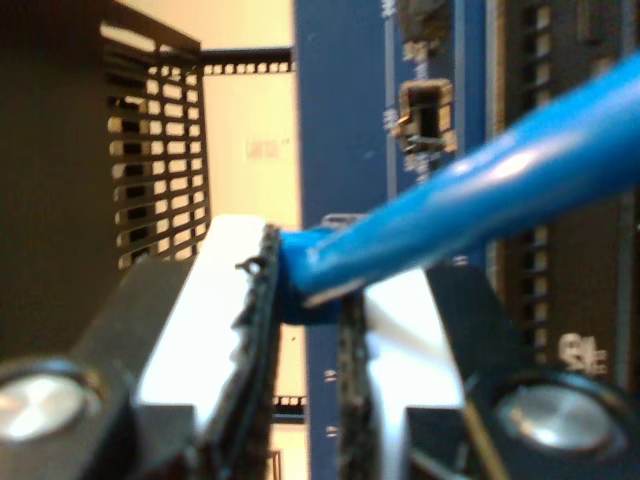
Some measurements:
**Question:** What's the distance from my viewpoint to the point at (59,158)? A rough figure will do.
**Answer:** That's 309 mm.

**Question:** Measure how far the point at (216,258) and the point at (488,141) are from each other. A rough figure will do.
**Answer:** 71 mm

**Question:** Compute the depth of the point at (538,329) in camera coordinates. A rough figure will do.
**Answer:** Its depth is about 132 mm.

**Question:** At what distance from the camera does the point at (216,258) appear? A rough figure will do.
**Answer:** Close to 94 mm.

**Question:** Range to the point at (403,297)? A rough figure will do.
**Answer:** The point at (403,297) sits about 85 mm away.

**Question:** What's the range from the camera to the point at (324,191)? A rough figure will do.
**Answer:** The point at (324,191) sits about 143 mm away.

